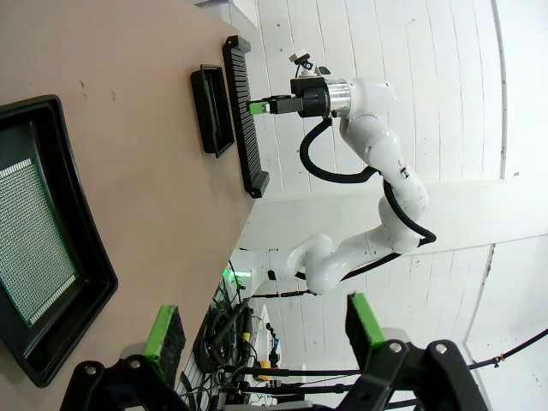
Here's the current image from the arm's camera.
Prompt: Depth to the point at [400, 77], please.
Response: It's about 176.0 cm away.

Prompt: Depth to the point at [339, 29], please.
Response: It's about 170.9 cm away.

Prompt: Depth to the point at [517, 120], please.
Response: It's about 166.9 cm away.

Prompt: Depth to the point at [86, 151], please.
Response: It's about 27.0 cm away.

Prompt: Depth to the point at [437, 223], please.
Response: It's about 199.1 cm away.

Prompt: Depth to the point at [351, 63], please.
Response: It's about 177.9 cm away.

